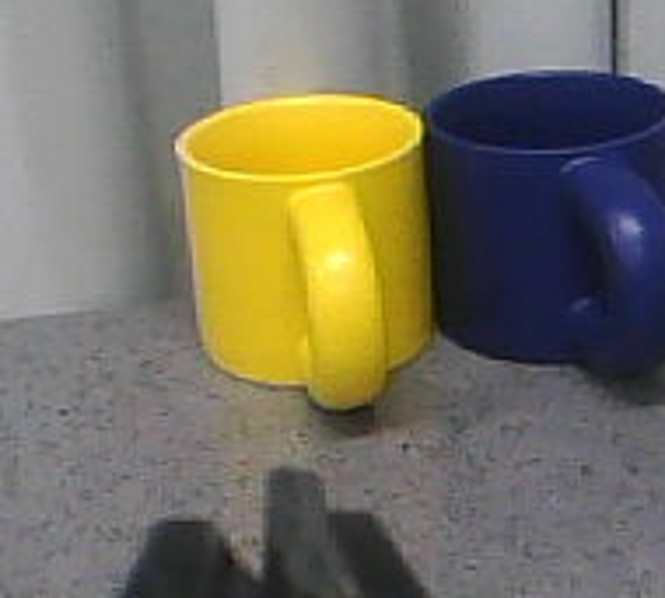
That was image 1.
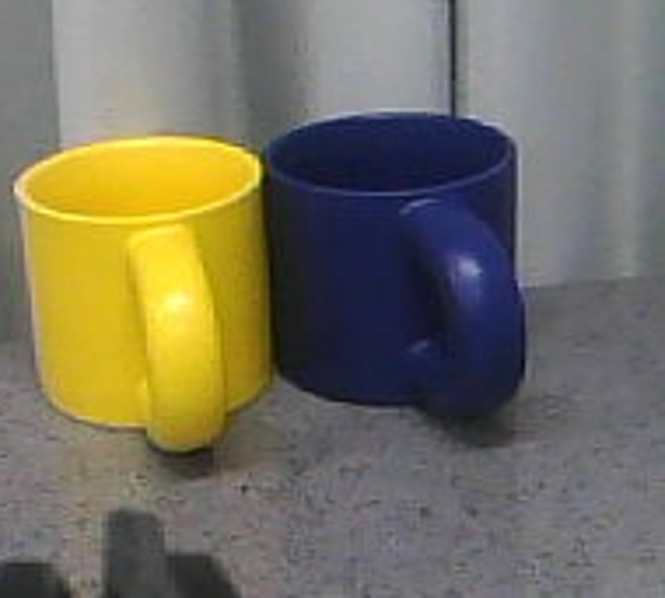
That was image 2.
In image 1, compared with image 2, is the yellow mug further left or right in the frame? right
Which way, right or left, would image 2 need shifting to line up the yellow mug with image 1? right
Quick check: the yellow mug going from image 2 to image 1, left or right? right
